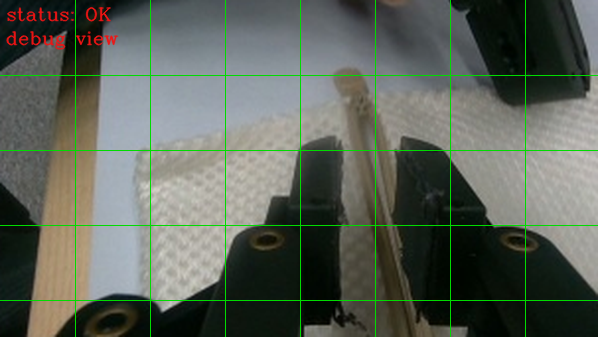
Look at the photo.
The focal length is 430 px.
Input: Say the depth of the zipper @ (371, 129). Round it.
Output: 15 cm
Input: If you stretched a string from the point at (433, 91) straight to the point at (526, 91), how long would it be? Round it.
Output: 3 cm
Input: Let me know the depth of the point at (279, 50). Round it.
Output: 17 cm
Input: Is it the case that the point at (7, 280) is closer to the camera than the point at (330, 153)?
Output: no
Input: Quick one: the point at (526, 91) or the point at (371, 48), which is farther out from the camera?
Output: the point at (371, 48)
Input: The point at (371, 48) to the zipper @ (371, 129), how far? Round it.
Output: 4 cm
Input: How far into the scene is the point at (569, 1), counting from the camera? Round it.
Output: 12 cm
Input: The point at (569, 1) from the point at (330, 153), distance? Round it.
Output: 9 cm
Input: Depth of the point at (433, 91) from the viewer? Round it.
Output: 15 cm
